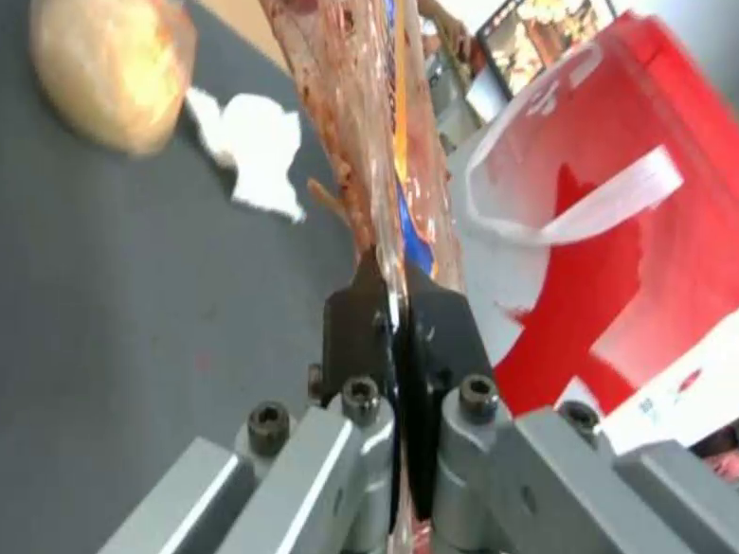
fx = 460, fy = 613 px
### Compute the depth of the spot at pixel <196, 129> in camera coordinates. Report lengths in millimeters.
324

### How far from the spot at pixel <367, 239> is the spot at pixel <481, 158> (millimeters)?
275

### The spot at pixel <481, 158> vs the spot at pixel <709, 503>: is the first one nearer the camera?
No

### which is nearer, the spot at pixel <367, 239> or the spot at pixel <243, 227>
spot at pixel <367, 239>

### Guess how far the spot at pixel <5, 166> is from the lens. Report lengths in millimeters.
203

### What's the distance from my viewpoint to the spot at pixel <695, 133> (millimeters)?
303

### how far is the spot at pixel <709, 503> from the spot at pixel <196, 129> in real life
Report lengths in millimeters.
326

